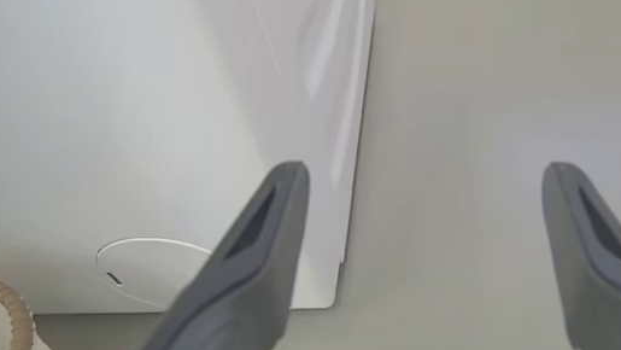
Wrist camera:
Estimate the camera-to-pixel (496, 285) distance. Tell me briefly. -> I'd say 46.6 centimeters.
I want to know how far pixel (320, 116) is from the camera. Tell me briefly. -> It's roughly 43.0 centimeters from the lens.
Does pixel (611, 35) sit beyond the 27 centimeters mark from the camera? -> yes
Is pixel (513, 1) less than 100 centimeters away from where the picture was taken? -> yes
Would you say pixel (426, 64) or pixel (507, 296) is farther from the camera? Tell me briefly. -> Pixel (426, 64) is the more distant one.
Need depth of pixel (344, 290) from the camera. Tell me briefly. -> Roughly 49.8 centimeters.
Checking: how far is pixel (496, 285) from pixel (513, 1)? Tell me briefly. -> Around 36.8 centimeters.
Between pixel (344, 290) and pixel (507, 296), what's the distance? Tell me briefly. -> That's roughly 12.9 centimeters.
